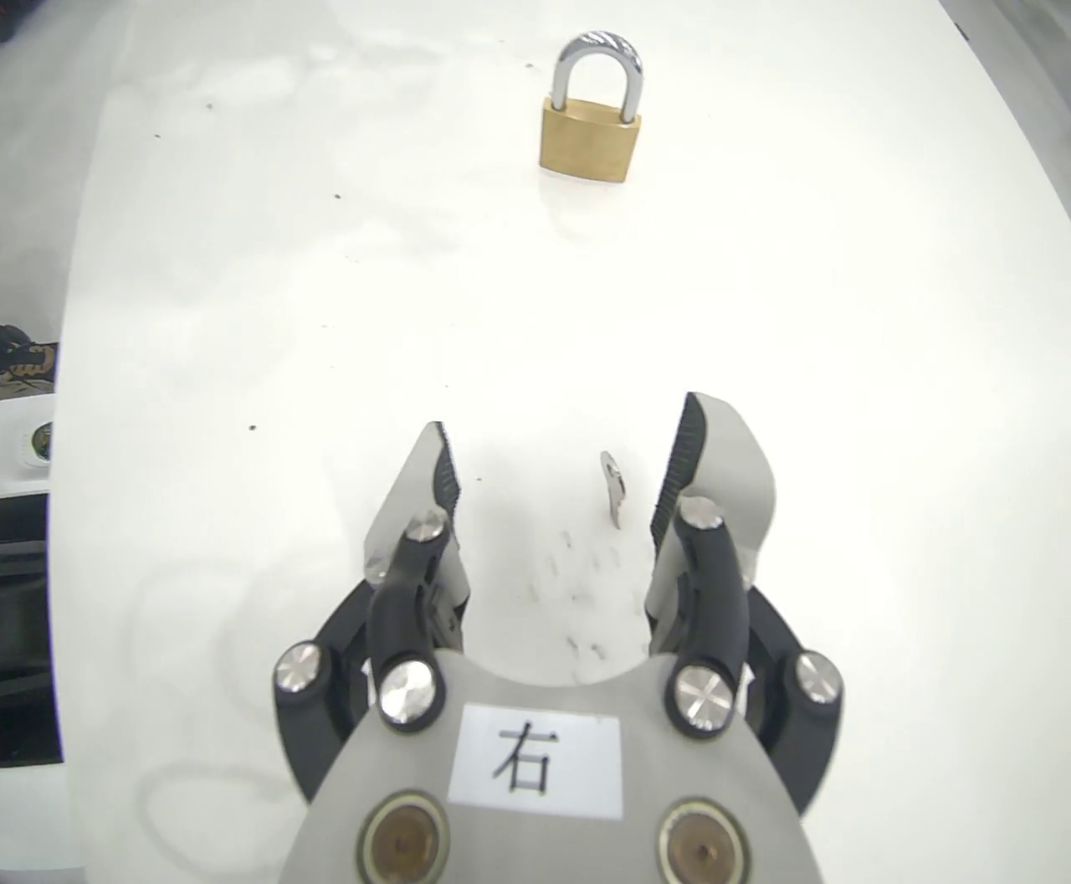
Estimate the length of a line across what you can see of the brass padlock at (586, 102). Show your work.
Real span ~ 3.9 cm
Endpoints: (548, 96), (636, 112)
Apparent span = sqrt((636 - 548)**2 + (112 - 96)**2) = 89 px
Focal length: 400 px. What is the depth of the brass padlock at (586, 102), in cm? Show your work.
Distance from the camera = focal length * real span / apparent span = 400 * 3.9 / 89 = 17.5 cm
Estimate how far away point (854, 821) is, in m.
0.133
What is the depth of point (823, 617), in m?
0.152
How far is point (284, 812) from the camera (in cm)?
12.6
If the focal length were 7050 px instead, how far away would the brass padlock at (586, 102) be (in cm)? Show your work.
Distance from the camera = focal length * real span / apparent span = 7050 * 3.9 / 89 = 308.9 cm
